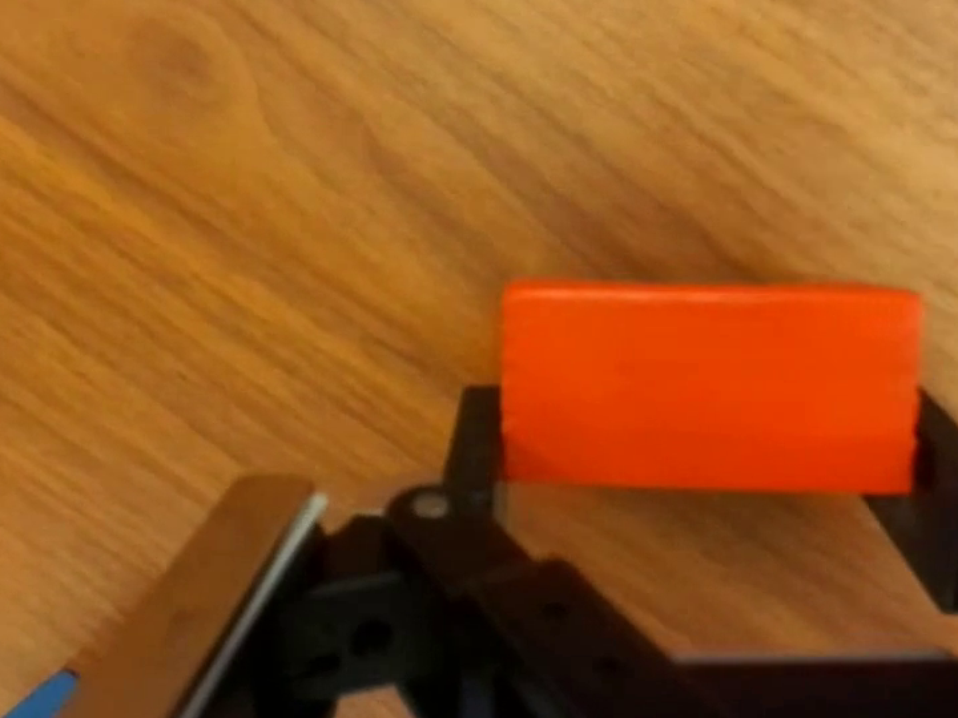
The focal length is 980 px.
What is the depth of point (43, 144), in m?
0.178
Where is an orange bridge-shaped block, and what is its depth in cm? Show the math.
Position in the image: (711, 382)
Endpoints: (499, 383), (918, 390)
Apparent size = √((918 - 499)² + (390 - 383)²) = 419 px
Real size ≈ 6.2 cm
Distance from the camera = focal length × real size / apparent size = 980 × 6.2 / 419 = 14.5 cm
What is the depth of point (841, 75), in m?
0.169
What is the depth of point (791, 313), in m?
0.143
